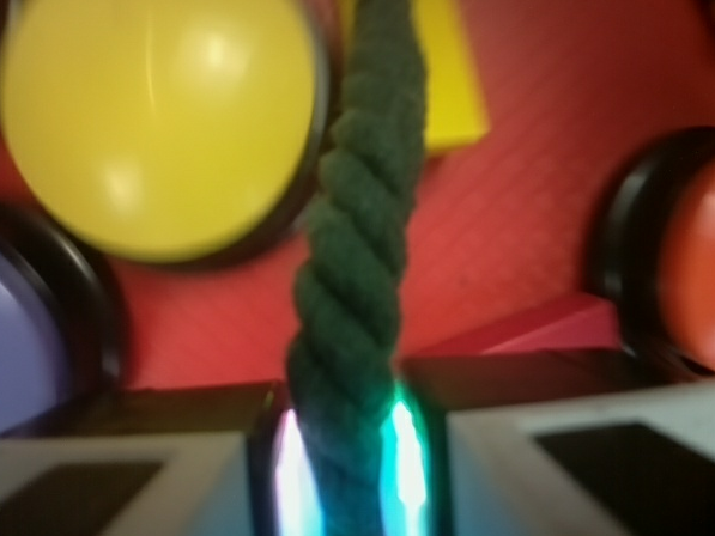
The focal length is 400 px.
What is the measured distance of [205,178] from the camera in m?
0.086

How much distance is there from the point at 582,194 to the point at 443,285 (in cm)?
5.4

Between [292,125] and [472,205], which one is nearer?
[292,125]

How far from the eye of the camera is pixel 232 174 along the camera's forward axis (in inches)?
3.40

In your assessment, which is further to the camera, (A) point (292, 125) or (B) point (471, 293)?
(B) point (471, 293)

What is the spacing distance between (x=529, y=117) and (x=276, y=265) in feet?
0.296

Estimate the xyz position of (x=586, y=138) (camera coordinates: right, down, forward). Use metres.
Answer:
(0.073, -0.041, 0.123)

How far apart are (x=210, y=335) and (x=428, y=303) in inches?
2.67

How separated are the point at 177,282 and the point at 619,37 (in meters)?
0.161

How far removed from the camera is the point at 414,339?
12.4 centimetres

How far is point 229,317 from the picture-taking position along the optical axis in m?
0.118

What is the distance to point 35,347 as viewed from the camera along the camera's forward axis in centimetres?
9.2

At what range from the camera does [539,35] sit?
0.120m

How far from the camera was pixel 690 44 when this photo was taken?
124 millimetres

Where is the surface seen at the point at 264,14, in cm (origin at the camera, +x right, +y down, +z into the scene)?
(-2.1, -5.6, 8.4)

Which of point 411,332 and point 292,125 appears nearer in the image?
point 292,125

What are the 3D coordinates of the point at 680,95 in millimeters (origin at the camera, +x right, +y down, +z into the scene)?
(110, -59, 125)

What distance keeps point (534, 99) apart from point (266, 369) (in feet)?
0.387

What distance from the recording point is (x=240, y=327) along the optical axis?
0.119 metres

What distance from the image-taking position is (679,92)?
12.5 centimetres
